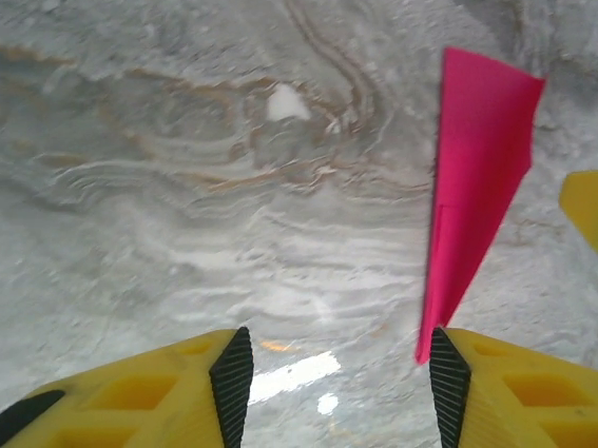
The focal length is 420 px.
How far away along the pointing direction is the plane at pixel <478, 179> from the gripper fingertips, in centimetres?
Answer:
About 17.8 cm.
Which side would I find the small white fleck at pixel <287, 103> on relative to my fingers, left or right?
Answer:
Should be left.
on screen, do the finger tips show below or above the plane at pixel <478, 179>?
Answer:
In the camera image, the finger tips are below the plane at pixel <478, 179>.
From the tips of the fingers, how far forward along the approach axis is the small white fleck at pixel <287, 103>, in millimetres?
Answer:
I'd say 127 mm.
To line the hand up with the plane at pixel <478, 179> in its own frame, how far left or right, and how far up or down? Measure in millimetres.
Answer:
Move 89 mm to the right and 34 mm down.
